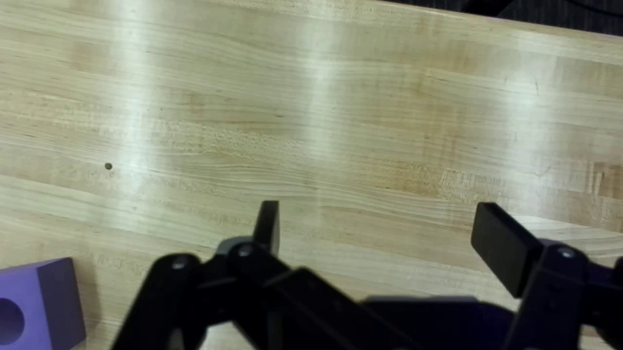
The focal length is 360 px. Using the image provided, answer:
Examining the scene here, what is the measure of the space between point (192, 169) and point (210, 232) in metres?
0.057

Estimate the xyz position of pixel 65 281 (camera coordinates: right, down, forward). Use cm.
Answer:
(-21.6, 9.3, 31.3)

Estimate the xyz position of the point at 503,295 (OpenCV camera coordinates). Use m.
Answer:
(0.157, 0.099, 0.293)

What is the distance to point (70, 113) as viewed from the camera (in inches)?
12.52

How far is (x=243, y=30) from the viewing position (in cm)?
30.6

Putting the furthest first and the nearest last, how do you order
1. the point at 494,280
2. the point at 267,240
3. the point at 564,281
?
the point at 494,280, the point at 267,240, the point at 564,281

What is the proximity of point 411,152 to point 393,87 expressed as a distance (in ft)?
0.188

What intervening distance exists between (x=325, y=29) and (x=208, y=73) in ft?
0.352

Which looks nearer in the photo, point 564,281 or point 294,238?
point 564,281

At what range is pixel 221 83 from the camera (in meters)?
0.309

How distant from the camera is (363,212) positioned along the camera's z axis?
30.4 cm

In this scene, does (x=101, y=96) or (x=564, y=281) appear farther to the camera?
(x=101, y=96)

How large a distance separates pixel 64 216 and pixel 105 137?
83 millimetres

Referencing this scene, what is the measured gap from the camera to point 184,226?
0.317 metres

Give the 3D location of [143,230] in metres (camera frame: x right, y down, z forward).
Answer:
(-0.151, 0.050, 0.320)

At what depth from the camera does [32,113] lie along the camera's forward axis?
1.049 feet

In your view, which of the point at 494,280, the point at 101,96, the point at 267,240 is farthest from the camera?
the point at 101,96

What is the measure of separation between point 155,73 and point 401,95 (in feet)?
0.698

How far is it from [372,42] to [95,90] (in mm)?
246

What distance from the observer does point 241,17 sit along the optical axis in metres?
0.306

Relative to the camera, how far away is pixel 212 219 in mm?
315

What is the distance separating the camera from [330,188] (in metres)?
0.306
